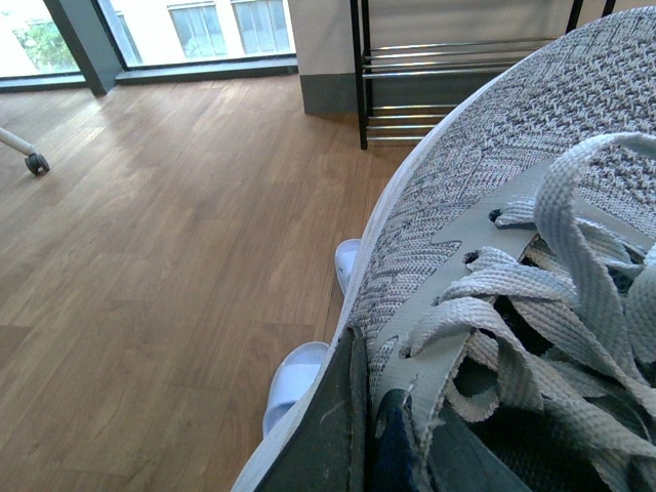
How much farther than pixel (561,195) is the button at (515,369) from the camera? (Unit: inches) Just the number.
not visible
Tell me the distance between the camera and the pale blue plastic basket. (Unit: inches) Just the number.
not in the image
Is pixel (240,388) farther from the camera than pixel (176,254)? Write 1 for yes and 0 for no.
0
